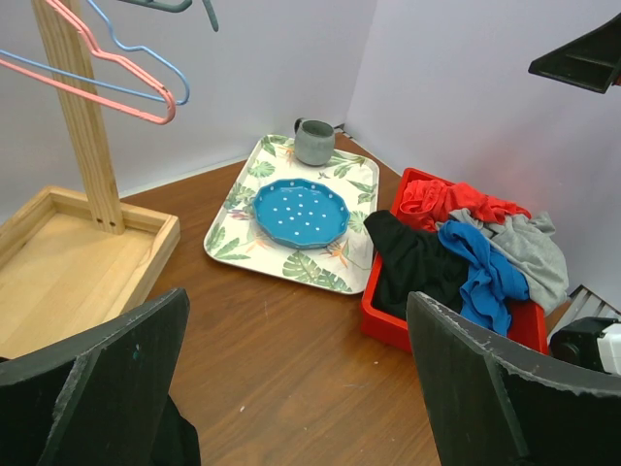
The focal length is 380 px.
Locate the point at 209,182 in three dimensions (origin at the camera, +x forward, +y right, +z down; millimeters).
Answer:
(816, -232, -117)

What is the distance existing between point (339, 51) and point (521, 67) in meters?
0.423

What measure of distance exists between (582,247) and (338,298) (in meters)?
0.528

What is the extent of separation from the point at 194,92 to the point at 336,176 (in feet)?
1.182

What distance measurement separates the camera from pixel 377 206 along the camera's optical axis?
0.869 meters

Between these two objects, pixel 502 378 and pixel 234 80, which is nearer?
pixel 502 378

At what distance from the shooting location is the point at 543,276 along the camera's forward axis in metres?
0.644

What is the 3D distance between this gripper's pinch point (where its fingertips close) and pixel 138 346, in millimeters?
60

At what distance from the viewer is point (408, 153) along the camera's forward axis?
1009mm

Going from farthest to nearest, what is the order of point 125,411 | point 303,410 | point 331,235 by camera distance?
point 331,235
point 303,410
point 125,411

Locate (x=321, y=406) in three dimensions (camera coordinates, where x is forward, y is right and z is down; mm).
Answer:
(525, 7, 237)

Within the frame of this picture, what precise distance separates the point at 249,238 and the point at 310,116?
18.14 inches

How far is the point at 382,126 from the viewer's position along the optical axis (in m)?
1.042

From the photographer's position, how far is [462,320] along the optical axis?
0.356 ft

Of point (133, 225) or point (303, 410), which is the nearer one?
point (303, 410)

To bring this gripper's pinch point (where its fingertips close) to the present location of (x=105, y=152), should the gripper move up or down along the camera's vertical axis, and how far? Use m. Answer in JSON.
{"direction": "up", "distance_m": 0.148}

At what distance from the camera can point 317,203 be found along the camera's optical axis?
2.630ft

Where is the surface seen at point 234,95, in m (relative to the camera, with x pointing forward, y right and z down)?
(0.816, -0.179, -0.304)

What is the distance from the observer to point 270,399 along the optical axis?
519 millimetres

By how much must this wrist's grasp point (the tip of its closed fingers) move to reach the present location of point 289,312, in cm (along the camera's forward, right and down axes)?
(47.5, -3.6, 10.1)

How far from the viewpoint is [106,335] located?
9.5cm

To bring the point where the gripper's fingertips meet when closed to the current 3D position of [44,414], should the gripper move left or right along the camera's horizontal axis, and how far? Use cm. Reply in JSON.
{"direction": "left", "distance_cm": 4.2}

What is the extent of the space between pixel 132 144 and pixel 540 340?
2.625 ft

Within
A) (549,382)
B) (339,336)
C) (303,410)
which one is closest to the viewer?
(549,382)

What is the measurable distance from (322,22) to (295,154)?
301 mm

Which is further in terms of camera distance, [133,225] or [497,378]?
[133,225]

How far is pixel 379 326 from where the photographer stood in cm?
57.8
